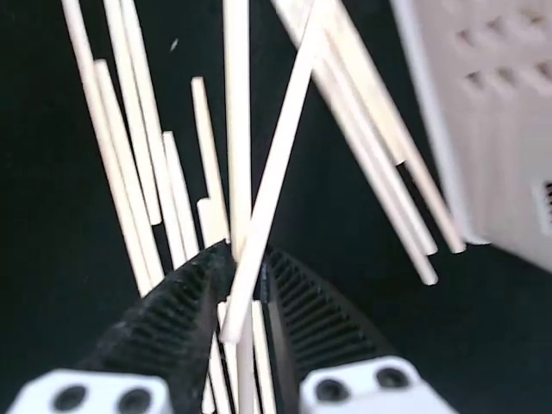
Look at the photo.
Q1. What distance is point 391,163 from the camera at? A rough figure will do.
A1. 18cm

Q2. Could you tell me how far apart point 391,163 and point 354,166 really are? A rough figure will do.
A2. 2cm

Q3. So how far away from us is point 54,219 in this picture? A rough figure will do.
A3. 16cm

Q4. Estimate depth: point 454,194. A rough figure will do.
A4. 19cm

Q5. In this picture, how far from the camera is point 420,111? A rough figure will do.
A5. 18cm

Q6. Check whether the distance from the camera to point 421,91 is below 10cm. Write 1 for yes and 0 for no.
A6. 0

